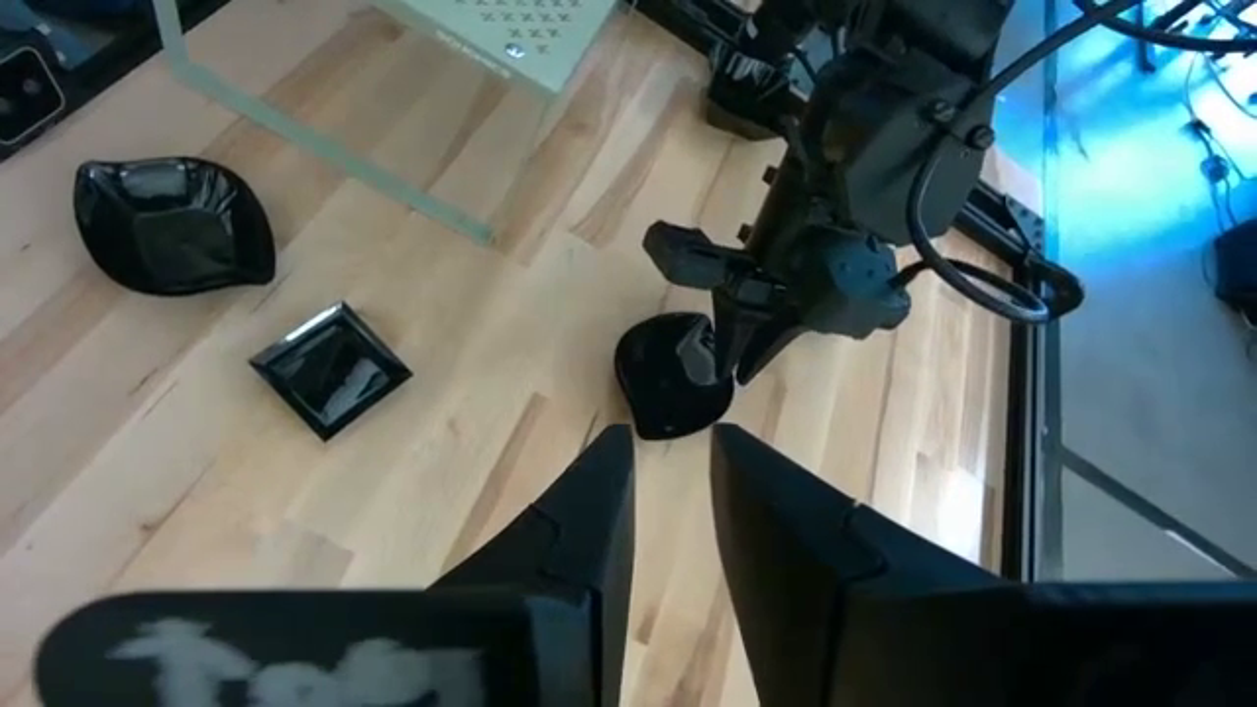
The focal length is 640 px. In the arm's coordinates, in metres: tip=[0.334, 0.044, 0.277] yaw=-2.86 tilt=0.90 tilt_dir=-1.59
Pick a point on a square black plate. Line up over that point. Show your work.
Square black plate: at (328, 366)
Where the gripper would land: (461, 612)
Offset right in the image ≈ -0.091 m
Offset up in the image ≈ 0.124 m
Image right, in the arm's axes = (cos(yaw), sin(yaw)) = (cos(-2.86), sin(-2.86)) = (-0.961, -0.278)
Image up, in the arm's axes = (-sin(yaw), cos(yaw)) = (0.278, -0.961)
Move = offset right * image right + offset up * image up = -0.091 * (-0.961, -0.278) + 0.124 * (0.278, -0.961) = (0.122, -0.094) m
Target = tip + move = (0.334, 0.044) + (0.122, -0.094) = (0.456, -0.050) m
Length of the move = sqrt(0.122^2 + (-0.094)^2) = 0.154 m
Lined up to begin with (within 0.02 m)? 0.154 >= 0.02, so no
